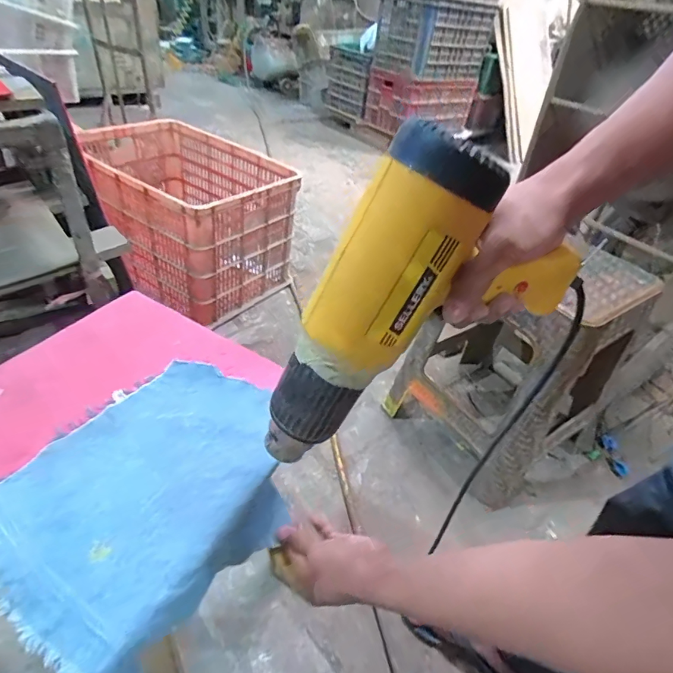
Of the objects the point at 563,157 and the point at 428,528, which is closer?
the point at 563,157

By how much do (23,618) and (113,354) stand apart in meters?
0.247

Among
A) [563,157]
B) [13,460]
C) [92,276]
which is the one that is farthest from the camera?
[92,276]

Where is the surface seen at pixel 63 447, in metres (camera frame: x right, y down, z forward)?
(-0.237, 0.096, 0.375)

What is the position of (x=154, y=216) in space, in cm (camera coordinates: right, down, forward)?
(-46.8, -30.8, 110.8)

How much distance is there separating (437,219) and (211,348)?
1.093ft

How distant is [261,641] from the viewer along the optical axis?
27.46 inches

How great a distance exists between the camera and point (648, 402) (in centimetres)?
125.4

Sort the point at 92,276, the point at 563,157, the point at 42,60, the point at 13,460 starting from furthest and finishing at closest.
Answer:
the point at 42,60, the point at 92,276, the point at 13,460, the point at 563,157

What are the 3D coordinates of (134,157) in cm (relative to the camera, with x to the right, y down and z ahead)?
(-70.8, -62.4, 150.7)

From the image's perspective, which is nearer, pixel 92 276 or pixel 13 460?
pixel 13 460

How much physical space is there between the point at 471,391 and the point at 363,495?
1.485ft

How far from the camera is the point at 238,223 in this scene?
3.850 ft

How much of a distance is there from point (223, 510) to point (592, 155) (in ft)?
1.218

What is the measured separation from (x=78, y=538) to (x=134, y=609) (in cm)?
7.2

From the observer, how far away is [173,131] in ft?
4.982

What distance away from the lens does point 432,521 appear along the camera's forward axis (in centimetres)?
85.4

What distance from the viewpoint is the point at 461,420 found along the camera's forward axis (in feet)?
2.957

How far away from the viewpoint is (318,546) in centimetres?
42.1

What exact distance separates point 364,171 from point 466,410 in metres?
1.760

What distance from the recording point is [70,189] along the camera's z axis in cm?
69.8

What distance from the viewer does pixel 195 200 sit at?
1.690 meters

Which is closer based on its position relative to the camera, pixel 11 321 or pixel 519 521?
pixel 519 521
